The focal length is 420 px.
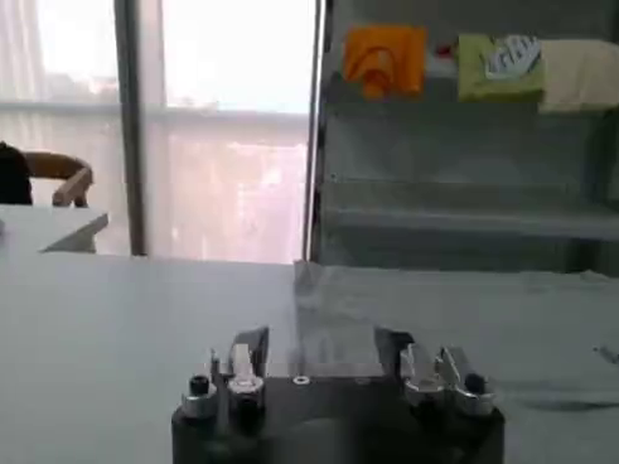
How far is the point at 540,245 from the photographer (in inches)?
56.22

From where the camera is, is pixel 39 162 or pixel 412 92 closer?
pixel 412 92

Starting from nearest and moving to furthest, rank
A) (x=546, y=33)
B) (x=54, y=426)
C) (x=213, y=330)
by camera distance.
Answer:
(x=54, y=426) < (x=213, y=330) < (x=546, y=33)

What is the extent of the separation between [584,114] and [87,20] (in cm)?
173.7

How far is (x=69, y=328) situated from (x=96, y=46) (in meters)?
1.52

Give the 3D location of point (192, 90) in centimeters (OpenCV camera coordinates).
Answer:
(-43.6, -52.6, 153.7)

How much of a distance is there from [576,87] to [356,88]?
59.3 cm

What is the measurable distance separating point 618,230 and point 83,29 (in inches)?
71.56

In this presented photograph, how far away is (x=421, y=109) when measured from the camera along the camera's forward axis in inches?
52.43

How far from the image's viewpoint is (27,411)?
0.25m

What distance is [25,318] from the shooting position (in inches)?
13.81

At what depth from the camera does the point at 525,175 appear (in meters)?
1.40

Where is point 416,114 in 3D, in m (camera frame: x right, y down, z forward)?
(0.340, -0.375, 1.335)

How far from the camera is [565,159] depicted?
1379 mm

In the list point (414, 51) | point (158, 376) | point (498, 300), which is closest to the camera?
point (158, 376)

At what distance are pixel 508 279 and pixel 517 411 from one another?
254 millimetres

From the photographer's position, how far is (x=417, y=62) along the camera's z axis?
0.94m

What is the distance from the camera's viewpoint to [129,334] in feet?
1.11

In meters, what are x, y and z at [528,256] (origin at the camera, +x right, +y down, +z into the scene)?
(0.751, 0.085, 1.438)

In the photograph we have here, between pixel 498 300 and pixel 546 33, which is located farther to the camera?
pixel 546 33

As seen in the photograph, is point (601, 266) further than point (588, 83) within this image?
Yes

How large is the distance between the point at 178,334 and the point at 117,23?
152.5cm

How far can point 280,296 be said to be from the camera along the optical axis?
0.42 m
